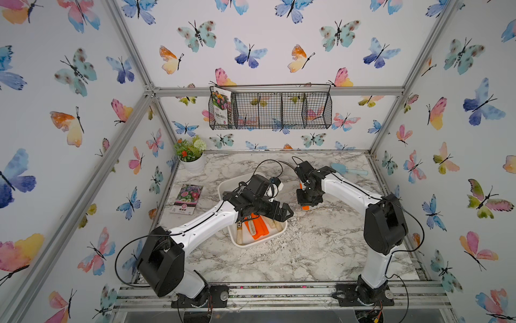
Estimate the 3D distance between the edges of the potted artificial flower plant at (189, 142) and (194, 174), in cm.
18.8
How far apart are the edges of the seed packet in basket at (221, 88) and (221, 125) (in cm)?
15.9
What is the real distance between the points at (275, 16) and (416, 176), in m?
0.888
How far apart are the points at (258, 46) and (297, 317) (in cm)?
104.5
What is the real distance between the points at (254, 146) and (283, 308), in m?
0.853
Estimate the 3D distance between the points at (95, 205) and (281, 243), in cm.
70.1
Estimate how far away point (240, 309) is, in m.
0.729
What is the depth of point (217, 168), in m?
1.159
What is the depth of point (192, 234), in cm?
46.5
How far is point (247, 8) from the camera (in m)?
0.736
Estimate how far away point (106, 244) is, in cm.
71.9
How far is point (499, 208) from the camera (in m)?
0.577
